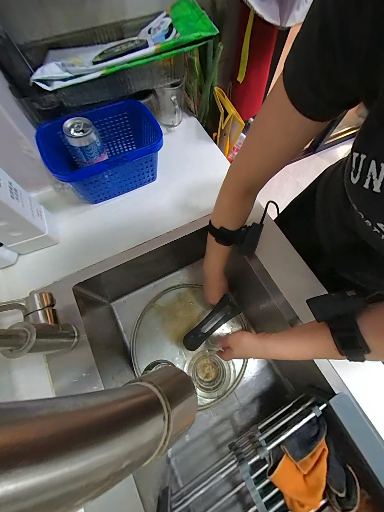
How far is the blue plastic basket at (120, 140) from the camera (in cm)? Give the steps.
Endpoints: (45, 166), (161, 128)
Actual size ≈ 26.7 cm
Apparent size = √((161 - 45)² + (166 - 128)²) = 122 px
Focal length ≈ 200 px
Depth = focal length × actual size / apparent size = 200 × 26.7 / 122 = 43.8 cm
